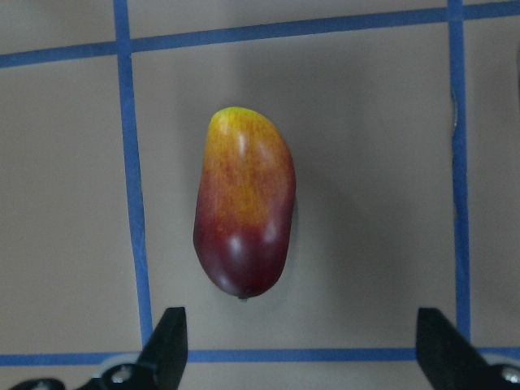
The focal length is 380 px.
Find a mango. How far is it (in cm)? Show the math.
Pixel: (244, 214)
Edges: (233, 295), (258, 113)
Size in pixels = √((258 - 233)² + (295 - 113)²) = 184 px
Physical size ≈ 12.5 cm
Distance = focal length · physical size / size in pixels = 380 · 12.5 / 184 = 25.8 cm
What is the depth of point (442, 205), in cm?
27.4
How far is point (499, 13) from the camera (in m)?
0.257
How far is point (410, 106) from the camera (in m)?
0.268
